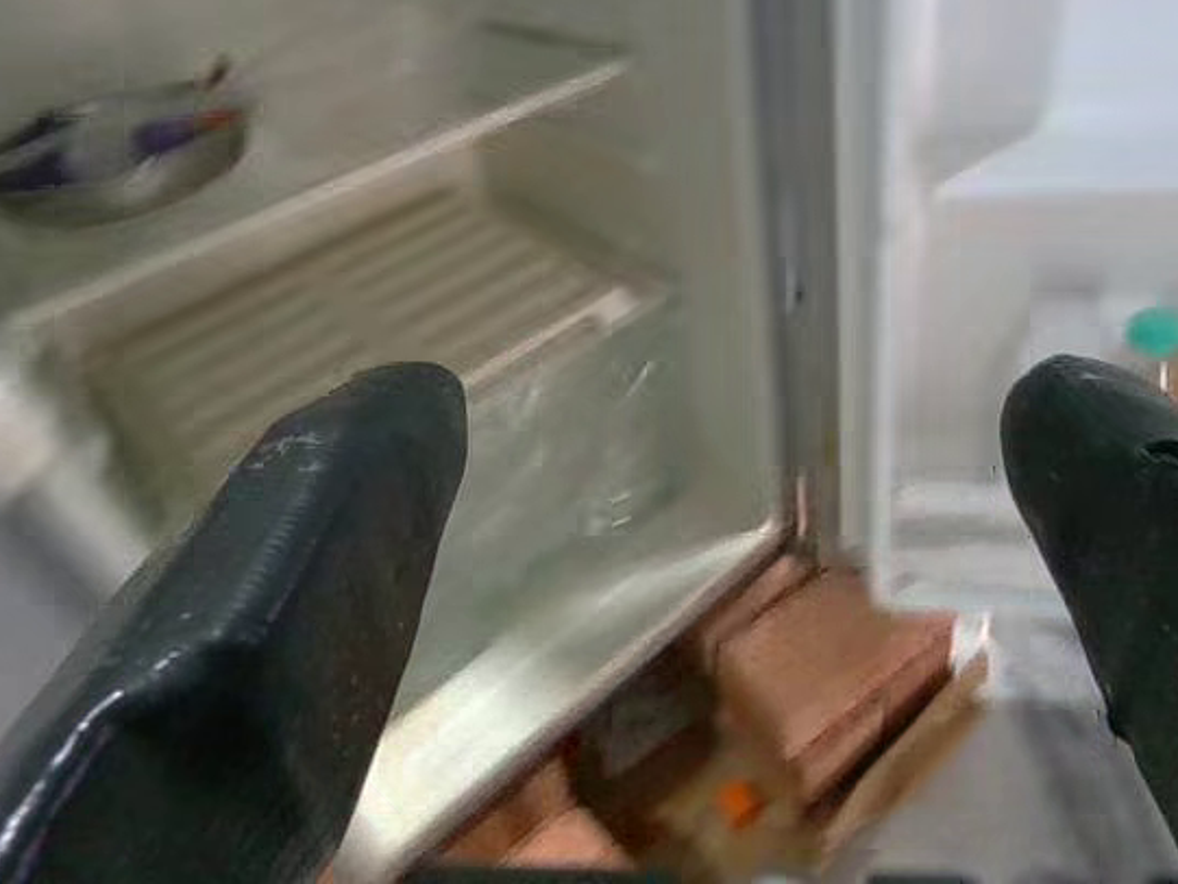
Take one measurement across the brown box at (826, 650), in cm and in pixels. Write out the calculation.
Real size ≈ 14.7 cm
Edge pixels: (782, 600), (894, 728)
Apparent size = √((894 − 782)² + (728 − 600)²) = 170 px
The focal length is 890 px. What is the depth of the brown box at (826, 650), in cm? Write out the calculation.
Distance from the camera = focal length × real size / apparent size = 890 × 14.7 / 170 = 77.0 cm
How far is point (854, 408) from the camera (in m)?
0.612
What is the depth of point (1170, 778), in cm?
7.3
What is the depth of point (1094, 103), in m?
0.444
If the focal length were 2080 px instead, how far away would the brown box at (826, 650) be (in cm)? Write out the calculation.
Distance from the camera = focal length × real size / apparent size = 2080 × 14.7 / 170 = 179.9 cm
